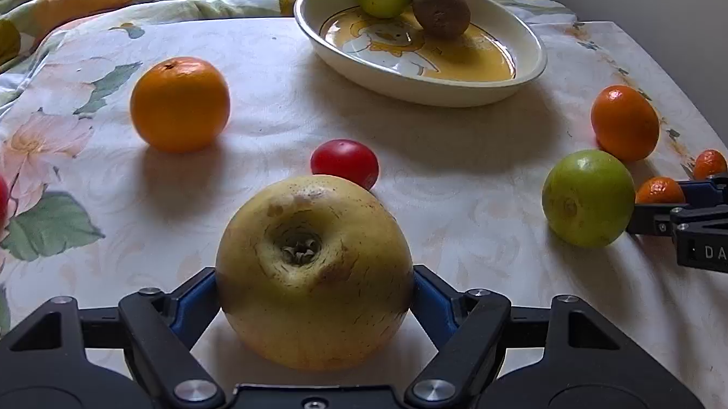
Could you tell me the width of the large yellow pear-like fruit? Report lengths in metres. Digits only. 0.062
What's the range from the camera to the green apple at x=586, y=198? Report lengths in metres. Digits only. 0.163
